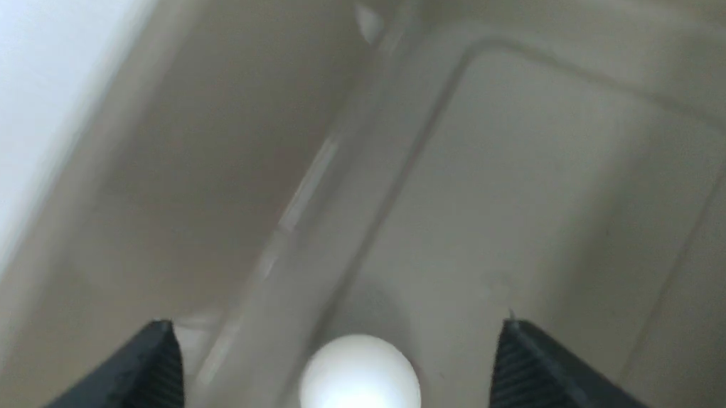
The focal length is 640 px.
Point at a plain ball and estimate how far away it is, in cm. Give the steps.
Location: (358, 382)
Endpoints: (299, 394), (420, 394)
Size in pixels = 420 − 299 = 121 px
Physical size ≈ 4.5 cm
Distance = focal length × physical size ÷ size in pixels = 640 × 4.5 ÷ 121 = 23.8 cm
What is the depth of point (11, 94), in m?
0.164
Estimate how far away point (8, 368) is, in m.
0.177
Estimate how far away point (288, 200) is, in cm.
26.6
